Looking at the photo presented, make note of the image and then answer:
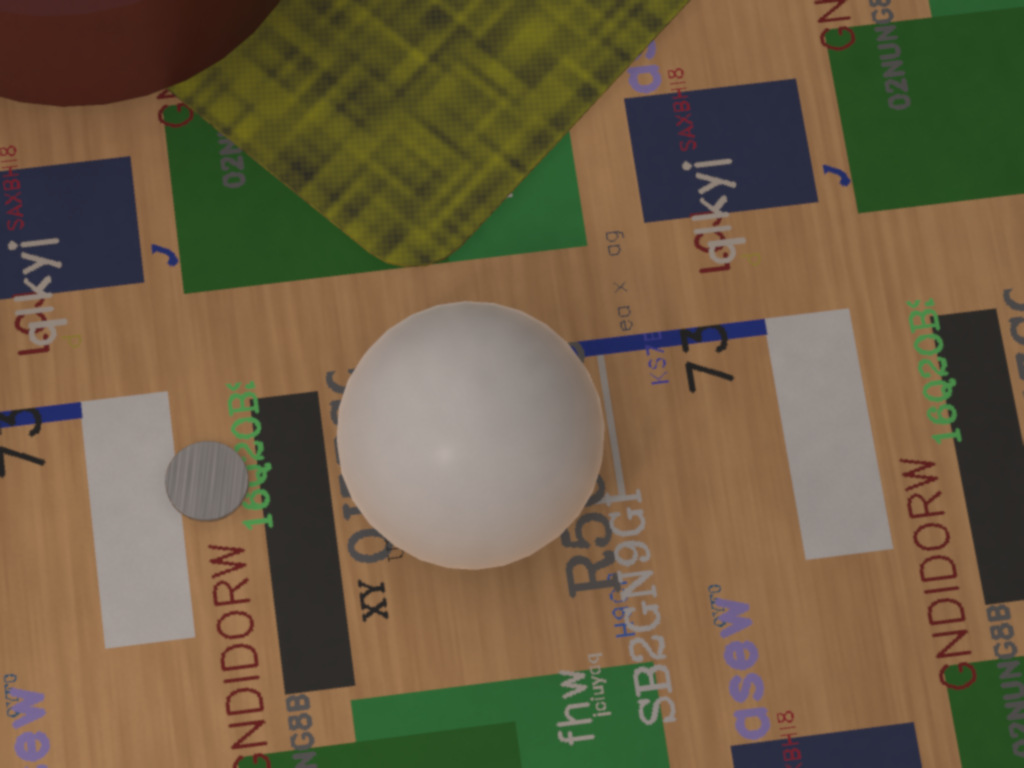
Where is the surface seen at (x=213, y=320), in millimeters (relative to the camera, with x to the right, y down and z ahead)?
(-68, -15, 793)

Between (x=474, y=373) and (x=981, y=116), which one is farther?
(x=981, y=116)

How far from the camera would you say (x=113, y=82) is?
0.799m

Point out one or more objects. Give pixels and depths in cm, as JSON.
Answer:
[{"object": "coin", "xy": [207, 481], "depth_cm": 77.8}]

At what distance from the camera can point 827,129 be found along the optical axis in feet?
2.669

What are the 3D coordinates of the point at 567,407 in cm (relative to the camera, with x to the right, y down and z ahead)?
(1.2, 0.5, 73.5)

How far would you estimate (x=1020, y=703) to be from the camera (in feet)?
2.517

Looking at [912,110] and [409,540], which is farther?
[912,110]

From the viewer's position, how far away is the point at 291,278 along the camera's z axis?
797 mm

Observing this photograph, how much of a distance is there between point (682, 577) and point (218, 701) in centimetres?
10.7

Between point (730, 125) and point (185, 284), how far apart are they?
13.3cm

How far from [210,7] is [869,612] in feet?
0.661

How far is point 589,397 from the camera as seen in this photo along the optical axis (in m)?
0.744

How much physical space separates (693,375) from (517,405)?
7.6cm

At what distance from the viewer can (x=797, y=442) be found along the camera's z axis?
0.787 meters

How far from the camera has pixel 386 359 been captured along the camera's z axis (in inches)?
29.07

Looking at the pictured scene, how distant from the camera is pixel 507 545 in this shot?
2.424 ft
